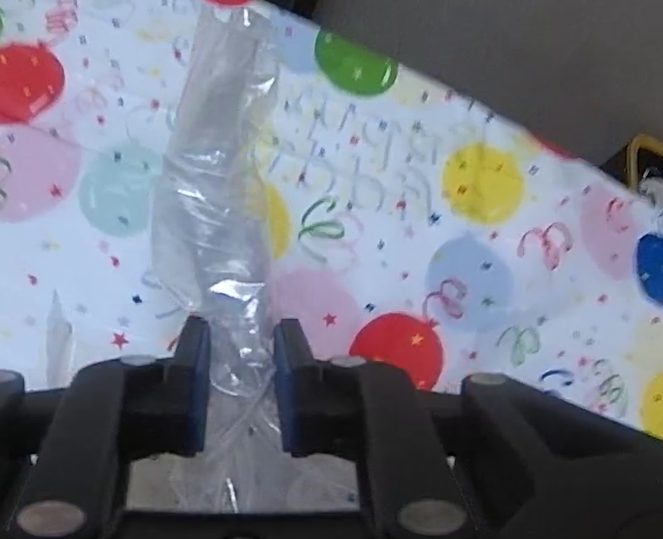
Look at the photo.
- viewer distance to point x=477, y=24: 100.9 centimeters.
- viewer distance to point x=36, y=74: 25.0 centimeters.
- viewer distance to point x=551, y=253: 28.5 centimeters.
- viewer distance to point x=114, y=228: 23.2 centimeters.
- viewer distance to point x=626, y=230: 30.7 centimeters.
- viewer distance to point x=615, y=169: 107.3 centimeters.
